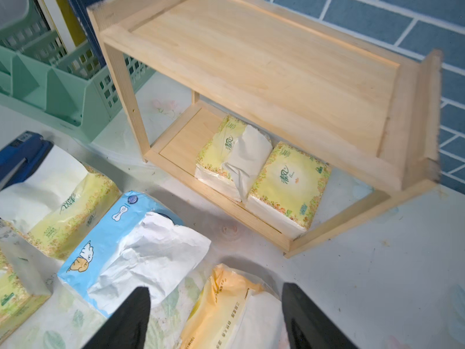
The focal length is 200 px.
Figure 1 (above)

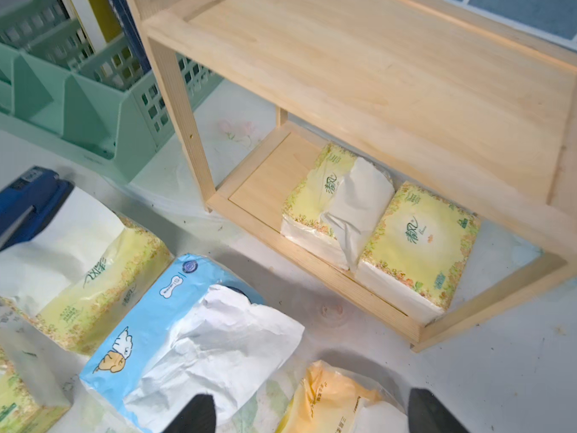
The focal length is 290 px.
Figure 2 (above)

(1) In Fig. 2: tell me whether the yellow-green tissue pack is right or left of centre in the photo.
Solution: left
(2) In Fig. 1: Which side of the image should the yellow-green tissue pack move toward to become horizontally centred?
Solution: right
